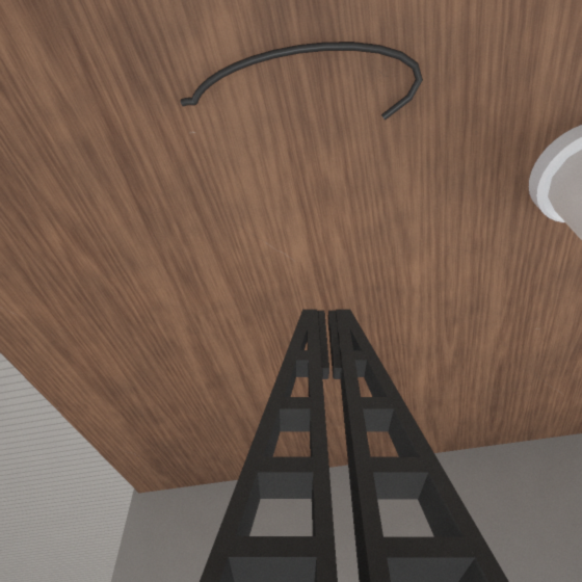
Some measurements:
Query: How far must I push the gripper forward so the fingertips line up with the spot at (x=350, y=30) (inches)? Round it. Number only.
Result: 11
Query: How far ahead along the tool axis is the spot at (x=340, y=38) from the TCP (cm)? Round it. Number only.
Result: 28
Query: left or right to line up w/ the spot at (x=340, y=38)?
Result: right
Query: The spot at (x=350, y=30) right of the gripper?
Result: Yes
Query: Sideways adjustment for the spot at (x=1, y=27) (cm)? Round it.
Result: left 22
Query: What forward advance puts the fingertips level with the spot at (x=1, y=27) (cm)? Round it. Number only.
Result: 27
